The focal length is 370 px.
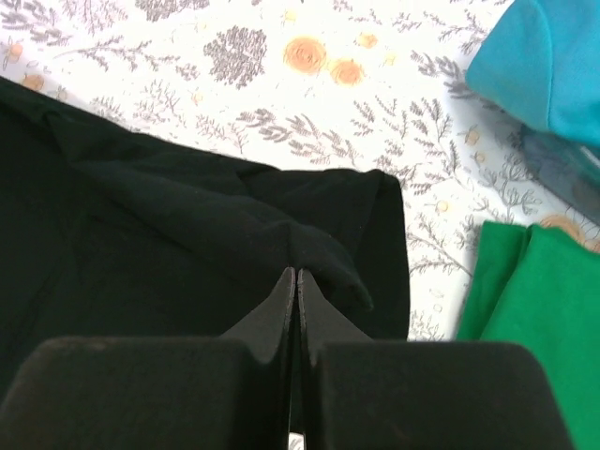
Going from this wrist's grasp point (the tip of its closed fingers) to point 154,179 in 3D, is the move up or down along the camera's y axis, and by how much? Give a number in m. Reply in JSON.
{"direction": "up", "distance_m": 0.056}

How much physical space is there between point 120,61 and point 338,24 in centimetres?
19.7

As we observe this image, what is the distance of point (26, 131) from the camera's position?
0.290 m

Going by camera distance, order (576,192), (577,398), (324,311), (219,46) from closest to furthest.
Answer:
(324,311) → (577,398) → (576,192) → (219,46)

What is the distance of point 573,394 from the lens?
221 millimetres

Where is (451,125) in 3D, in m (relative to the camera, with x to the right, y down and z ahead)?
(0.129, -0.089, 0.313)

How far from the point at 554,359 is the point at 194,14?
39.0cm

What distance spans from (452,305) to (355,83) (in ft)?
0.659

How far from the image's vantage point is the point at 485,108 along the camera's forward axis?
316 mm

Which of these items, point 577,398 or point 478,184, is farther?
point 478,184

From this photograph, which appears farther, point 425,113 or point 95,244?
point 425,113

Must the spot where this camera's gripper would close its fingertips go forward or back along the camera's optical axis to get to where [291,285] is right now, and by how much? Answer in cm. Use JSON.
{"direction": "back", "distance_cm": 2.7}

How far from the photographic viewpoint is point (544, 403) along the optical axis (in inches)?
1.22

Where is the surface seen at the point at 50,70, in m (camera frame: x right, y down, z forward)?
(-0.219, -0.139, 0.318)

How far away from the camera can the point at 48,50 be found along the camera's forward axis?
0.323 meters

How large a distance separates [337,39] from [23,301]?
1.091 feet

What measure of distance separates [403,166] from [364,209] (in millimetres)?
59

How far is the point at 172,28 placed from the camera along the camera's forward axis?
0.328m

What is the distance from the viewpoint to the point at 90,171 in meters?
0.272

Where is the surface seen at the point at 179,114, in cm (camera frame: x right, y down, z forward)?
(-10.3, -9.7, 31.1)

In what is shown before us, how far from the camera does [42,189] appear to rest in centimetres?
28.7

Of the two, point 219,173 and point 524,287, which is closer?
point 524,287

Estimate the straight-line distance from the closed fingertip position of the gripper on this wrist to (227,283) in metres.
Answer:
0.135

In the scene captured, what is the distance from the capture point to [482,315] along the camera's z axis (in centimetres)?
25.5

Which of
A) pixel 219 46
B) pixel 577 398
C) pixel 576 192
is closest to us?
pixel 577 398

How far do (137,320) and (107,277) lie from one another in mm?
40

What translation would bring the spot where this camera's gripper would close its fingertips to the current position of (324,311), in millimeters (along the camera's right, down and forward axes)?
(8, 3, -52)
